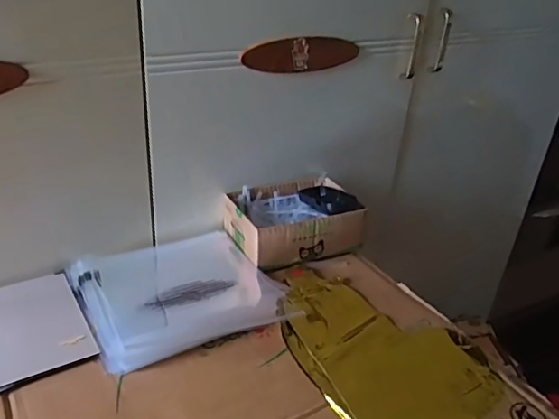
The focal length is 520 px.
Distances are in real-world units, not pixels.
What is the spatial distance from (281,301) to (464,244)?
900 mm

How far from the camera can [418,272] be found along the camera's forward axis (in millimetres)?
1469

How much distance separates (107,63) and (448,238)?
1031 mm

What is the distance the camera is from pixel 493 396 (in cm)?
59.8

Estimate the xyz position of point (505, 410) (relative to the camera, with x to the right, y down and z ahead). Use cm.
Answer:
(25.2, 22.4, 58.4)

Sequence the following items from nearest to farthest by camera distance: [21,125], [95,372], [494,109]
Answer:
[95,372], [21,125], [494,109]

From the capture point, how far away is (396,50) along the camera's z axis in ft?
2.822

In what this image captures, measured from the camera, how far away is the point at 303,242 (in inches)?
30.23

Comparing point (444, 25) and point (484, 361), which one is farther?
point (444, 25)

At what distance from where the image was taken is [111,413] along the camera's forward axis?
0.536 metres

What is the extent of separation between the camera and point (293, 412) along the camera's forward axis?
0.551 meters

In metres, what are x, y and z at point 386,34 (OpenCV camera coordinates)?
(0.175, -0.284, 0.853)

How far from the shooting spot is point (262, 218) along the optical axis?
31.93 inches

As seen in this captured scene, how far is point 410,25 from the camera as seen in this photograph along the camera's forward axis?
2.742 ft

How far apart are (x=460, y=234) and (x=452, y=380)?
2.830 feet

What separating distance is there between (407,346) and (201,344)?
0.258 metres

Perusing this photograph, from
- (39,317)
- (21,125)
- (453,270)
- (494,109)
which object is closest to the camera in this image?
(39,317)

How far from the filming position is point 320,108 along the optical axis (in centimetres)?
90.2

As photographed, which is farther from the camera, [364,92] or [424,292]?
[424,292]

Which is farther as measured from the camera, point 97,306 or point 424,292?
point 424,292

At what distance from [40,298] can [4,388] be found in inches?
5.65

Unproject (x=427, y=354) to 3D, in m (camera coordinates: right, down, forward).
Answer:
(0.182, 0.178, 0.643)

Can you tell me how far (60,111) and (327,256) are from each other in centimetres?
43.5
